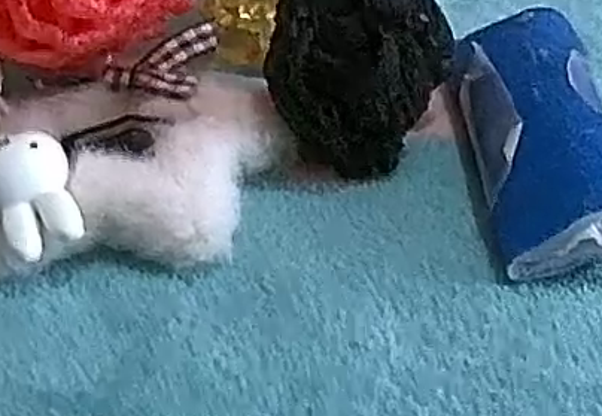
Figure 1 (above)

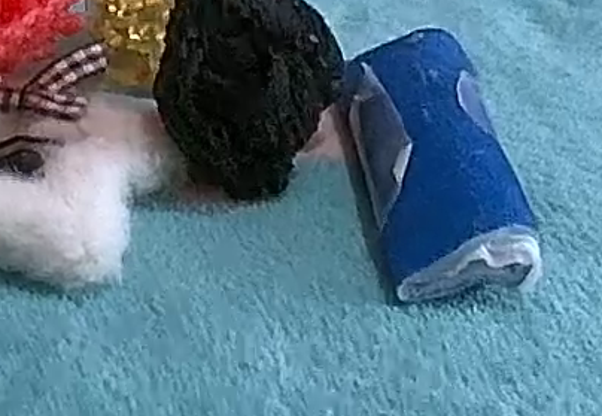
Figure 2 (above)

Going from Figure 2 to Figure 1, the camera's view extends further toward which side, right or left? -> left
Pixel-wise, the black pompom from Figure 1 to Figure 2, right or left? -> left
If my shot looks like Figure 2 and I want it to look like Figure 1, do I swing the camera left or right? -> left
